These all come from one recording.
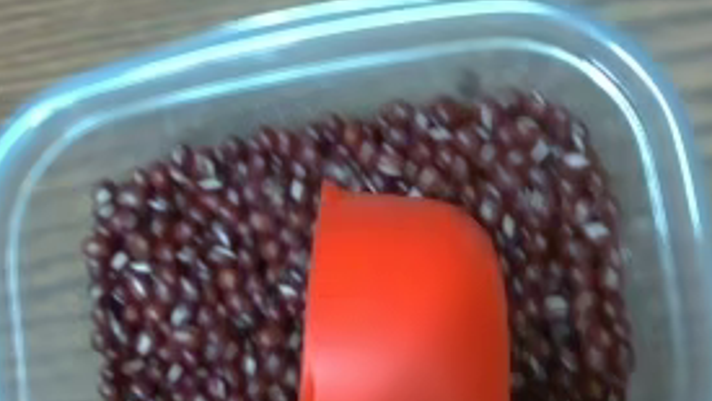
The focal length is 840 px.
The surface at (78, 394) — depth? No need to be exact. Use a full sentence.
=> The surface at (78, 394) sits 226 millimeters from the camera.
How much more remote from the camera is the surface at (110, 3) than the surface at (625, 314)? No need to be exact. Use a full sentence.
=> Seen from the camera, the surface at (110, 3) lies further off than the surface at (625, 314) by about 71 millimeters.
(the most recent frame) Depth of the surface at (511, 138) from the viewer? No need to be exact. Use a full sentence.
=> In camera coordinates, the surface at (511, 138) has a depth of 201 millimeters.
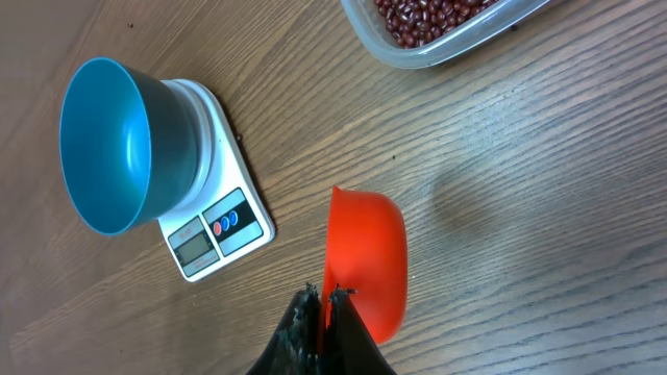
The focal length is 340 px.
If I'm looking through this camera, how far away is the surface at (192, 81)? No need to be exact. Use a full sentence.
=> The surface at (192, 81) appears at a camera distance of 368 millimeters.
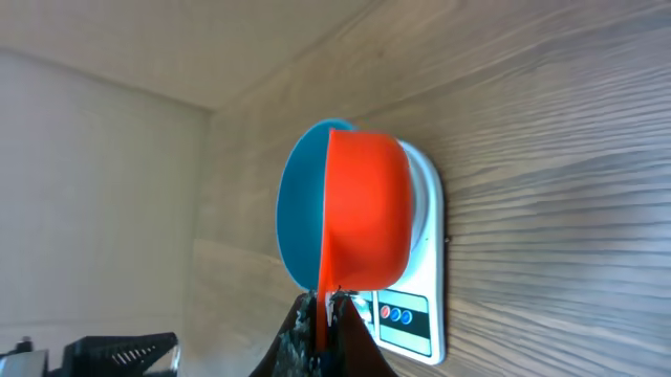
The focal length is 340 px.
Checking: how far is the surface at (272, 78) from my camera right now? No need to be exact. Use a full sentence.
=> In camera coordinates, the surface at (272, 78) has a depth of 708 millimeters.
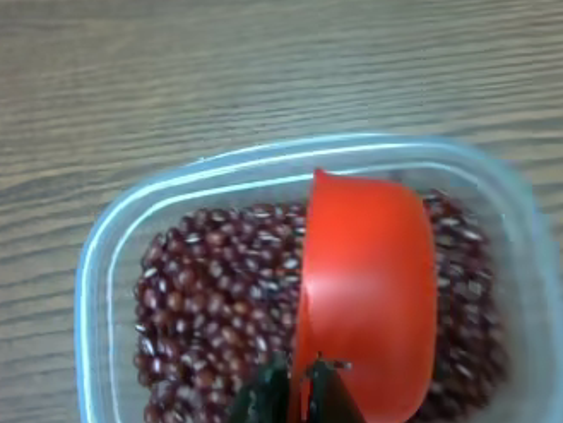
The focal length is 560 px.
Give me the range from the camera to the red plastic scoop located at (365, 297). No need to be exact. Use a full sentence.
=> In camera coordinates, the red plastic scoop located at (365, 297) has a depth of 117 millimeters.
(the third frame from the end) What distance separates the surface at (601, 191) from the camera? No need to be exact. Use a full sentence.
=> The distance from the camera to the surface at (601, 191) is 212 millimeters.
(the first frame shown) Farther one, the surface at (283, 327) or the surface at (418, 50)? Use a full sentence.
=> Measured from the camera, the farther of the surface at (283, 327) and the surface at (418, 50) is the surface at (283, 327).
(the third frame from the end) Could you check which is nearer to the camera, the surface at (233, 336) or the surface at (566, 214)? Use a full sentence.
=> Of the surface at (566, 214) and the surface at (233, 336), the one nearer the lens is the surface at (566, 214).
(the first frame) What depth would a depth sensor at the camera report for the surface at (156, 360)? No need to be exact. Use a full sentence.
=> The surface at (156, 360) is at a depth of 216 millimeters.
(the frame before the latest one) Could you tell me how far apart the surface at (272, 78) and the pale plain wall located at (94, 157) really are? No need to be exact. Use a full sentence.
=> The actual distance between the surface at (272, 78) and the pale plain wall located at (94, 157) is close to 536 millimeters.
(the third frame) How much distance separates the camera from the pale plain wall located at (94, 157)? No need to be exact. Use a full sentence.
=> The z-distance from the camera to the pale plain wall located at (94, 157) is 871 millimeters.
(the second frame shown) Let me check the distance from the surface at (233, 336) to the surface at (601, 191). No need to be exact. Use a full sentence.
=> Between the surface at (233, 336) and the surface at (601, 191), the distance is 376 millimeters.
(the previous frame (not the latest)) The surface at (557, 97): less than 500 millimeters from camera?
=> Yes
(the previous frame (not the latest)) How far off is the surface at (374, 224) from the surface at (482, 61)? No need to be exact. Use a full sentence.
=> The actual distance between the surface at (482, 61) and the surface at (374, 224) is close to 292 millimeters.
